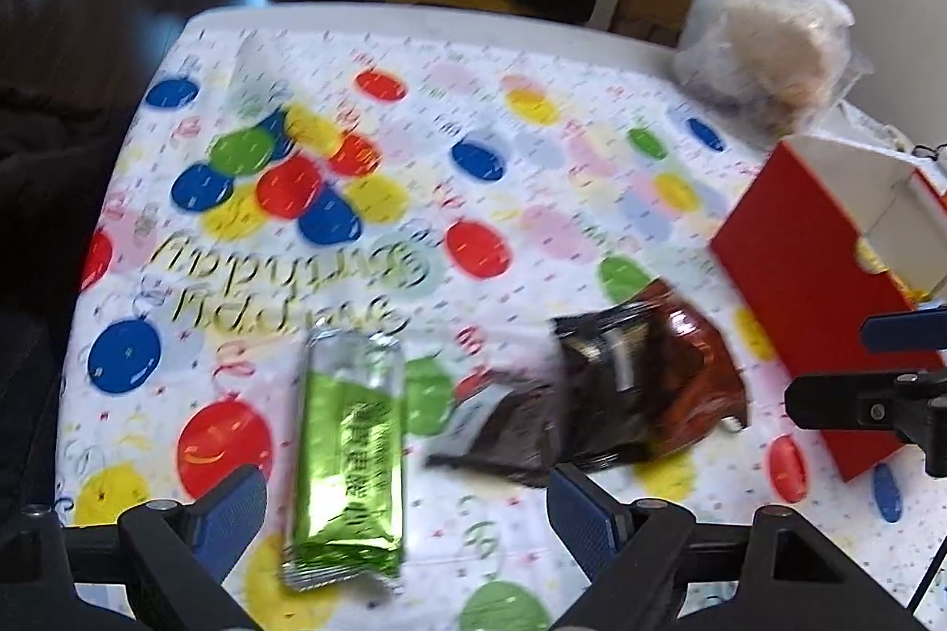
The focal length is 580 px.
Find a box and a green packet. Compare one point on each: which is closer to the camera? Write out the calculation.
Box: pixel (787, 245), depth ≈ 31.6 cm
Green packet: pixel (347, 516), depth ≈ 21.6 cm
Compare the depths: 21.6 < 31.6
Closer: green packet
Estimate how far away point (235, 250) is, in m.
0.31
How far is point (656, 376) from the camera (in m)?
0.26
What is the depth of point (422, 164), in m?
0.38
